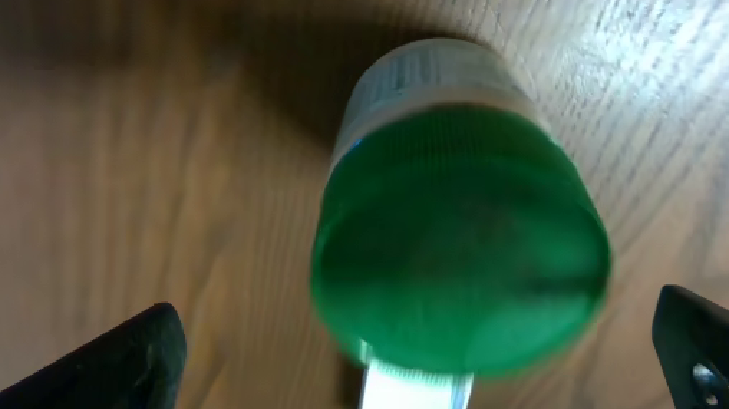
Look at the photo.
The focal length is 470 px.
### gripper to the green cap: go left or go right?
Right.

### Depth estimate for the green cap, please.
Roughly 9.0 cm.

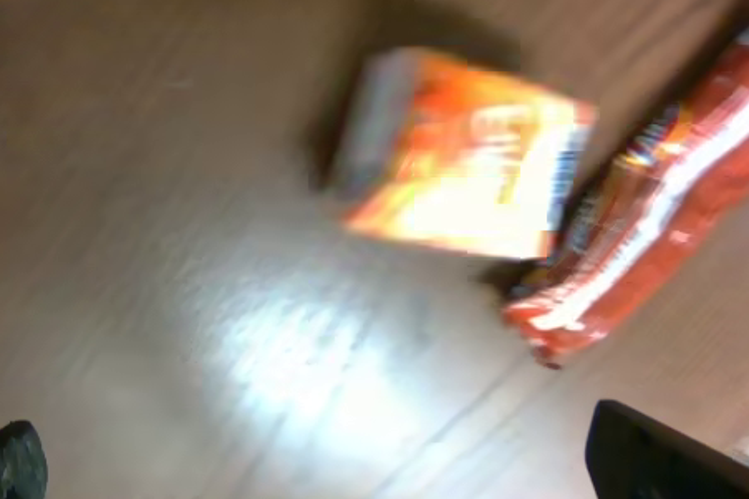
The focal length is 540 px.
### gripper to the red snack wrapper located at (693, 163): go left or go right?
Right.

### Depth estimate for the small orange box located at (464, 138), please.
Roughly 15.5 cm.

